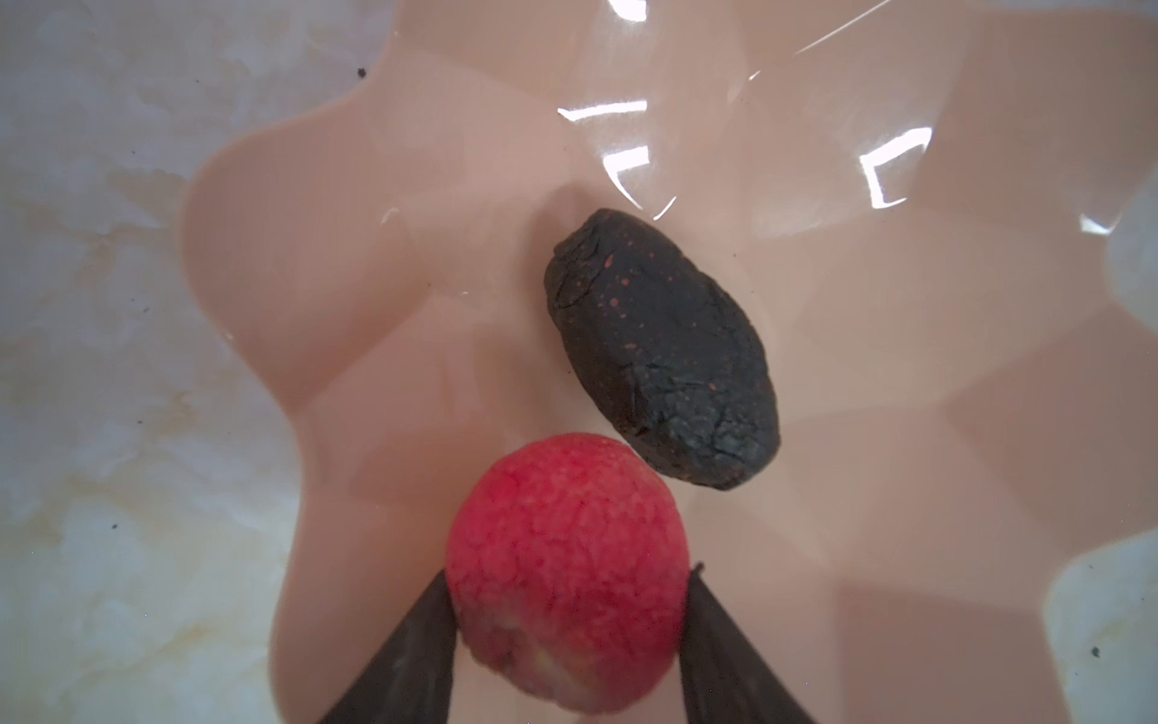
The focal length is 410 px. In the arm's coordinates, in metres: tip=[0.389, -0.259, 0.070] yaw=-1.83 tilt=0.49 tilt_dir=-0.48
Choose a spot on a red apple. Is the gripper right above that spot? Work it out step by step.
Red apple: pixel (567, 533)
Spot straight below the gripper: (561, 595)
Offset right in the image: about -0.001 m
Offset up in the image: about 0.019 m
Image right, in the arm's axes = (cos(yaw), sin(yaw)) = (cos(-1.83), sin(-1.83)) = (-0.256, -0.967)
Image up, in the arm's axes = (-sin(yaw), cos(yaw)) = (0.967, -0.256)
Move = offset right * image right + offset up * image up = -0.001 * (-0.256, -0.967) + 0.019 * (0.967, -0.256) = (0.019, -0.004) m
New position = tip + move = (0.389, -0.259) + (0.019, -0.004) = (0.408, -0.263) m
Length of the move = sqrt(0.019^2 + (-0.004)^2) = 0.019 m
Lined up (within 0.02 m)? 0.019 < 0.02, so yes
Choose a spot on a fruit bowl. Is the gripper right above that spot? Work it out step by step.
Fruit bowl: pixel (300, 263)
Spot straight below the gripper: (561, 595)
Offset right in the image: about -0.059 m
Offset up in the image: about 0.072 m
Image right, in the arm's axes = (cos(yaw), sin(yaw)) = (cos(-1.83), sin(-1.83)) = (-0.256, -0.967)
Image up, in the arm's axes = (-sin(yaw), cos(yaw)) = (0.967, -0.256)
Move = offset right * image right + offset up * image up = -0.059 * (-0.256, -0.967) + 0.072 * (0.967, -0.256) = (0.085, 0.039) m
New position = tip + move = (0.389, -0.259) + (0.085, 0.039) = (0.474, -0.220) m
Length of the move = sqrt(0.085^2 + 0.039^2) = 0.094 m
Lined up (within 0.02 m)? 0.094 >= 0.02, so no
